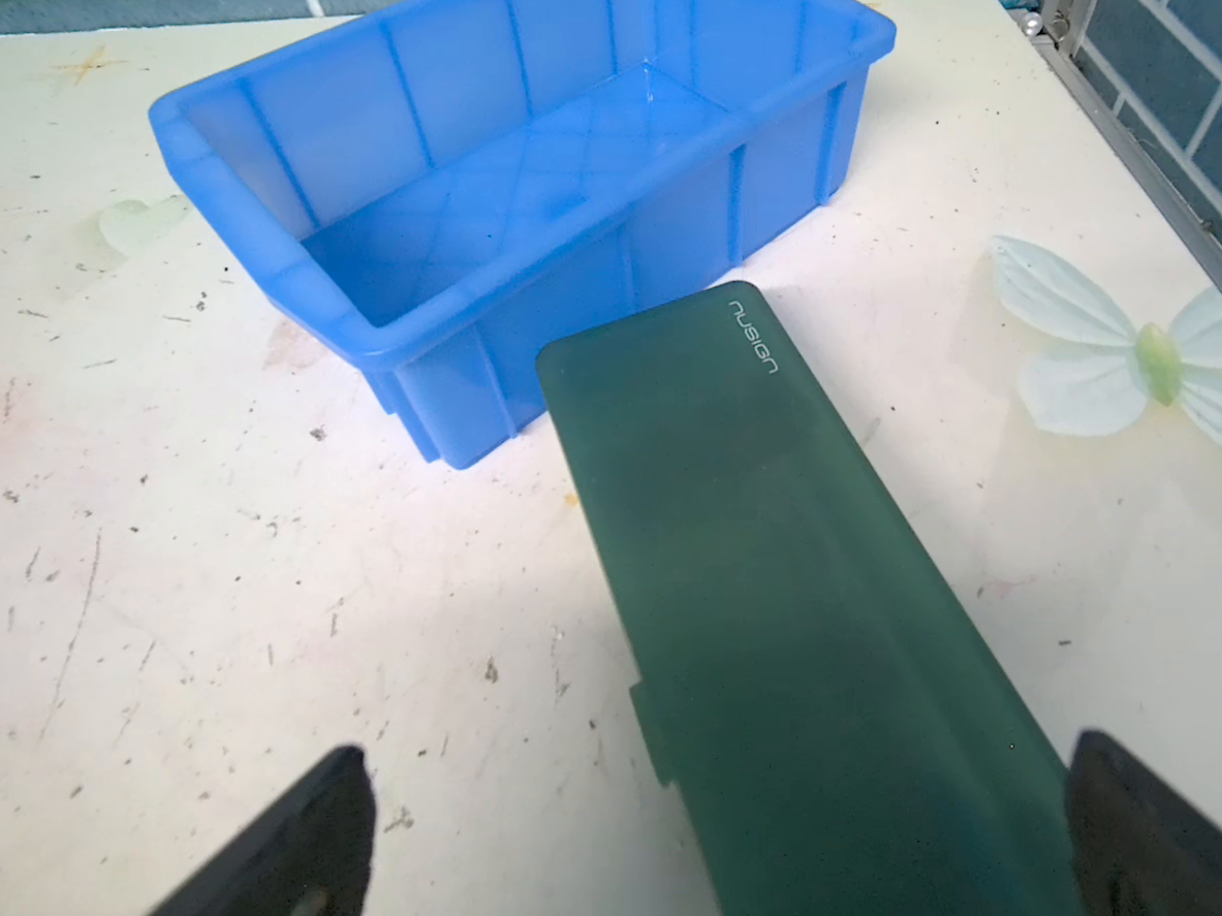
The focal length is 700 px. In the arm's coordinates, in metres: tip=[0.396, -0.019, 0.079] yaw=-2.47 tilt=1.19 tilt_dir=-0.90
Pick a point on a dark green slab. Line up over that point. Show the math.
Dark green slab: pixel (846, 739)
Where the gripper would land: (700, 833)
Offset right in the picture ≈ 0.030 m
Offset up in the picture ≈ 0.016 m
Picture right, in the arm's axes = (cos(yaw), sin(yaw)) = (cos(-2.47), sin(-2.47)) = (-0.783, -0.622)
Picture up, in the arm's axes = (-sin(yaw), cos(yaw)) = (0.622, -0.783)
Move = offset right × picture right + offset up × picture up = 0.030 × (-0.783, -0.622) + 0.016 × (0.622, -0.783) = (-0.014, -0.031) m
Target = tip + move = (0.396, -0.019) + (-0.014, -0.031) = (0.382, -0.050) m
Length of the move = √((-0.014)² + (-0.031)²) = 0.034 m
Lined up before the move (within 0.02 m)? 0.034 ≥ 0.02, so no
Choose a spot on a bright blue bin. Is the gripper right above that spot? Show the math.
Bright blue bin: pixel (515, 158)
Where the gripper would land: (700, 833)
Offset right in the picture ≈ -0.077 m
Offset up in the picture ≈ 0.225 m
Picture right, in the arm's axes = (cos(yaw), sin(yaw)) = (cos(-2.47), sin(-2.47)) = (-0.783, -0.622)
Picture up, in the arm's axes = (-sin(yaw), cos(yaw)) = (0.622, -0.783)
Move = offset right × picture right + offset up × picture up = -0.077 × (-0.783, -0.622) + 0.225 × (0.622, -0.783) = (0.200, -0.128) m
Target = tip + move = (0.396, -0.019) + (0.200, -0.128) = (0.596, -0.147) m
Length of the move = √(0.200² + (-0.128)²) = 0.237 m
Lined up (within 0.02 m)? 0.237 ≥ 0.02, so no
